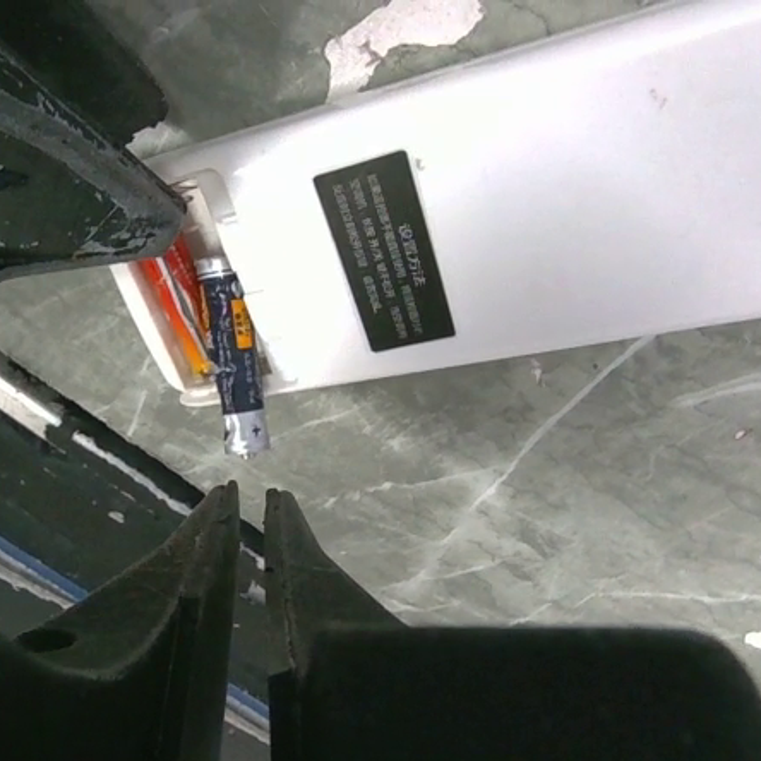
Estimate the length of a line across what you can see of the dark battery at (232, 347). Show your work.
Physical size ≈ 4.2 cm
Edges: (217, 256), (251, 455)
Size in the image = √((251 − 217)² + (455 − 256)²) = 202 px
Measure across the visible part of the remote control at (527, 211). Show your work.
Physical size ≈ 5.3 cm
Edges: (502, 52), (550, 350)
Size in the image = √((550 − 502)² + (350 − 52)²) = 302 px
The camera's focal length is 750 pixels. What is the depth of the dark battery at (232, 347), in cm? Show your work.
Distance from the camera = focal length × physical size ÷ size in the image = 750 × 4.2 ÷ 202 = 15.6 cm
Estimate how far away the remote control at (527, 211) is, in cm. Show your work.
Distance from the camera = focal length × physical size ÷ size in the image = 750 × 5.3 ÷ 302 = 13.2 cm
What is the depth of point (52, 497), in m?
0.23
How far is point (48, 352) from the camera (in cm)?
19.3
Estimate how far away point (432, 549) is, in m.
0.20
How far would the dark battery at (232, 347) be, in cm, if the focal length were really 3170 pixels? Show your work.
Distance from the camera = focal length × physical size ÷ size in the image = 3170 × 4.2 ÷ 202 = 65.9 cm
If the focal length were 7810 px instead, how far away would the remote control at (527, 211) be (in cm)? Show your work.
Distance from the camera = focal length × physical size ÷ size in the image = 7810 × 5.3 ÷ 302 = 137.1 cm
